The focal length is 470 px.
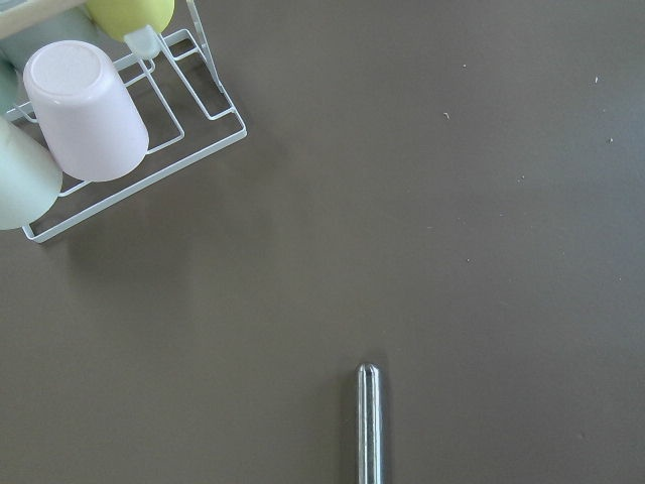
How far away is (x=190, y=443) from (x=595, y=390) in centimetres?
37.3

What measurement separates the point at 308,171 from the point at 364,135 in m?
0.070

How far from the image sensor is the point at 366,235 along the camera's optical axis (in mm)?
460

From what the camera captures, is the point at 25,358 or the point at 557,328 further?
the point at 557,328

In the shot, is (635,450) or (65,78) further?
(635,450)

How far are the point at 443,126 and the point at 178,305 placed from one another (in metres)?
0.321

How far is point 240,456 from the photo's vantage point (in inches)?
16.14

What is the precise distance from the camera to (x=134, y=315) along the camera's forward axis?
432 mm

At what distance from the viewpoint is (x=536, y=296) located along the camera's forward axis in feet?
1.493

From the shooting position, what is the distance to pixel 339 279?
17.67 inches

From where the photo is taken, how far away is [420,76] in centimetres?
50.2

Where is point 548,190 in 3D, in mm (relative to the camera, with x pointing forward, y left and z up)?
(481, -231, 56)

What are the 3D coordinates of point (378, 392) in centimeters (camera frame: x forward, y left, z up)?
(41.4, -4.9, -13.1)

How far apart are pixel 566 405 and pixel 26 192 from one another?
0.492 metres

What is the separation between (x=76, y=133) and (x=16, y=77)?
0.453 ft

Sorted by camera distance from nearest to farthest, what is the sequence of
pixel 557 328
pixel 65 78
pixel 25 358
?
pixel 65 78, pixel 25 358, pixel 557 328

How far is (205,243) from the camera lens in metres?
0.451

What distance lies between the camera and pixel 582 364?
44.3cm

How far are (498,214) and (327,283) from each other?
0.187m

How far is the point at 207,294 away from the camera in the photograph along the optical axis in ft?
1.442

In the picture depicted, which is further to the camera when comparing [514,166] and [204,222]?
[514,166]

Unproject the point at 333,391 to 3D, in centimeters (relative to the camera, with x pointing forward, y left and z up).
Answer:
(42.6, -0.9, -13.3)

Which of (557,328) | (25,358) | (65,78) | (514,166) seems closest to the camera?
(65,78)
